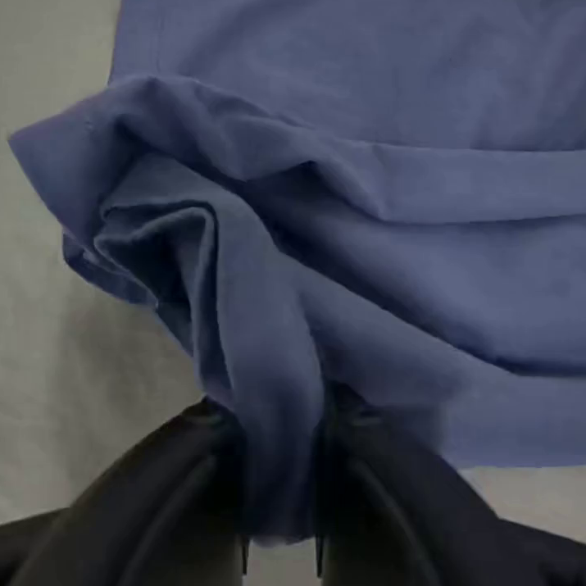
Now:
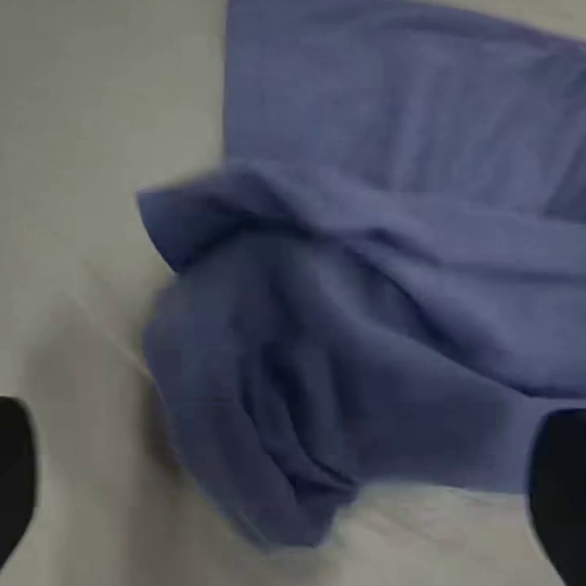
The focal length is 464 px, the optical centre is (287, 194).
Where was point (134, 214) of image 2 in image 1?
moved
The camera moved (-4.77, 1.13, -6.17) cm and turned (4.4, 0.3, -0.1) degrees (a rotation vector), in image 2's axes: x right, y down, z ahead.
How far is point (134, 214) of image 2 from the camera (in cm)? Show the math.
In image 1: it moved, so can't triangulate
Depth by eye ≈ 19.2 cm
